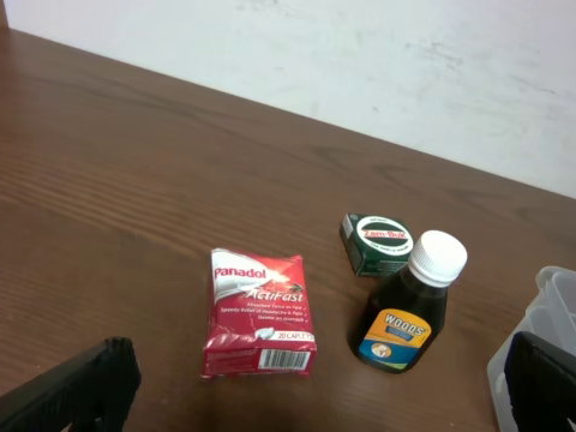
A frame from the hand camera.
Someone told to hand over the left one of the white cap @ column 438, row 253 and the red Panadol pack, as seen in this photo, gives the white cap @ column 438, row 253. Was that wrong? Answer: yes
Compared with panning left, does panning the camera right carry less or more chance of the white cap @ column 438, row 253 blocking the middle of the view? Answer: more
